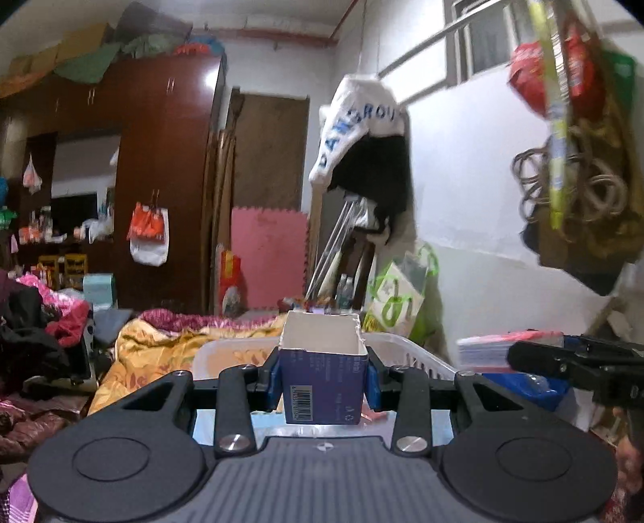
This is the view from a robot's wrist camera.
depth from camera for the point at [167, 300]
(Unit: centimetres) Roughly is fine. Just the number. 224
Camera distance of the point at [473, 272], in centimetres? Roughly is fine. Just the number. 95
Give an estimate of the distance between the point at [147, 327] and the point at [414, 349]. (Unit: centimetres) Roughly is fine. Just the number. 111
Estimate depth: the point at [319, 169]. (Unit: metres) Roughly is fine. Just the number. 1.19
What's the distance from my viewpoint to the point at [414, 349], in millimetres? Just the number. 402
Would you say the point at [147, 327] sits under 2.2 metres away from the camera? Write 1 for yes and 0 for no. 1
